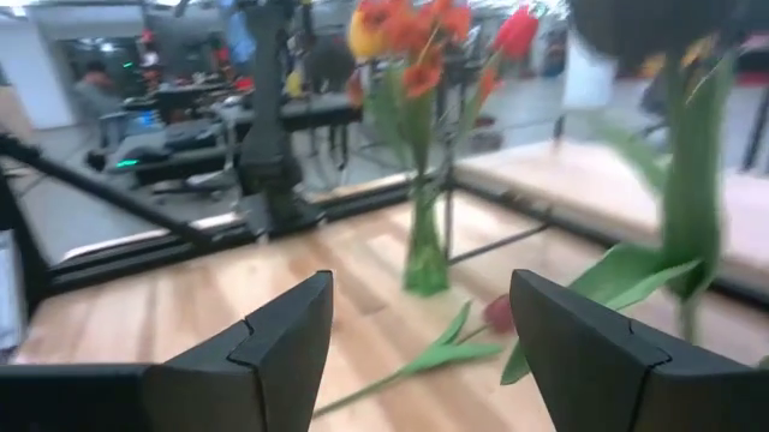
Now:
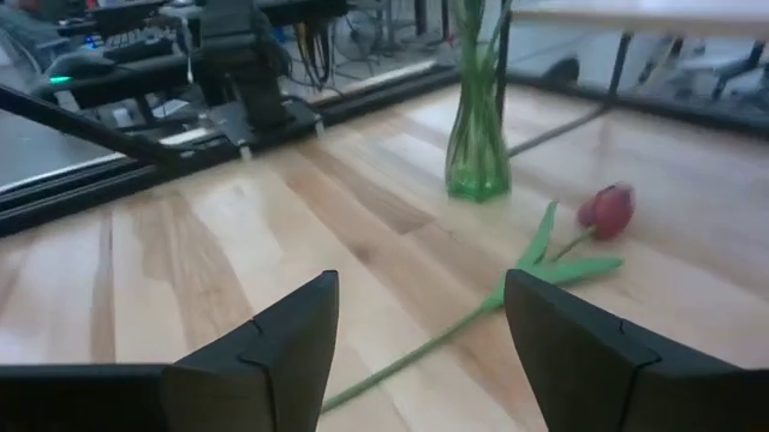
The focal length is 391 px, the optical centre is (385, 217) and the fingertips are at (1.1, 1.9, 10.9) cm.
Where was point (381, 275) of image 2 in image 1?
[341, 345]
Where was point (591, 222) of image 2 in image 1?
[489, 319]
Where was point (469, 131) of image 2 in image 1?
[418, 240]
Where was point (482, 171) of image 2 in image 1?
[427, 272]
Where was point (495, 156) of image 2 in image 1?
[437, 261]
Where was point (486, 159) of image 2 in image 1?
[430, 262]
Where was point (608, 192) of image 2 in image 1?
[502, 298]
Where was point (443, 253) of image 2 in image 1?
[389, 332]
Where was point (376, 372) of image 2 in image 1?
[322, 406]
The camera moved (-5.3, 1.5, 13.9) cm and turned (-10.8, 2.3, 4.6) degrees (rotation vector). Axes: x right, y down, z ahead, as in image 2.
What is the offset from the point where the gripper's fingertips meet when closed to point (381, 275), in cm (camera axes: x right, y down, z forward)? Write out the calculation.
Same point in image 1: (341, 345)
Lens distortion: small
With the camera's turn undone = (341, 345) rotated by (10.8, -2.3, -4.6) degrees = (334, 271)
Shift in x = 334 − 381 = -47 px
Pixels from centre = 334 − 385 = -51 px
Depth = (focal length × move right − pixels from centre × move ahead) / shift = (391 × (-5.3) − (-51) × 13.9) / (-47) = (-2072.3 − (-708.9)) / (-47) = -1363.4 / (-47) = 29.0 cm
Right of the camera = (x − centre x) × depth / focal length = (381 − 385) × 29.0 / 391 = -0.3 cm
Down from the camera = (y − centre y) × depth / focal length = (275 − 217) × 29.0 / 391 = 4.3 cm
Offset = (right, down, depth) − fingertips = (-0.3, 4.3, 29.0) − (1.1, 1.9, 10.9) = (-1.4, 2.4, 18.1) cm
If I closed now, would that point be between the fingertips? no
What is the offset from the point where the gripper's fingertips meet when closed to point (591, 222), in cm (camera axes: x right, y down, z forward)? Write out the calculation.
Same point in image 1: (489, 319)
Lens distortion: small
With the camera's turn undone = (489, 319) rotated by (10.8, -2.3, -4.6) degrees = (474, 235)
Shift in x = 474 − 591 = -117 px
Pixels from centre = 474 − 385 = 89 px
Depth = (focal length × move right − pixels from centre × move ahead) / shift = (391 × (-5.3) − 89 × 13.9) / (-117) = (-2072.3 − 1237.1) / (-117) = -3309.4 / (-117) = 28.3 cm
Right of the camera ≈ 15.1 cm
Down from the camera ≈ 0.4 cm
Offset = (right, down, depth) − fingertips = (15.1, 0.4, 28.3) − (1.1, 1.9, 10.9) = (14.0, -1.5, 17.4) cm
If I closed now, would that point be between the fingertips? no
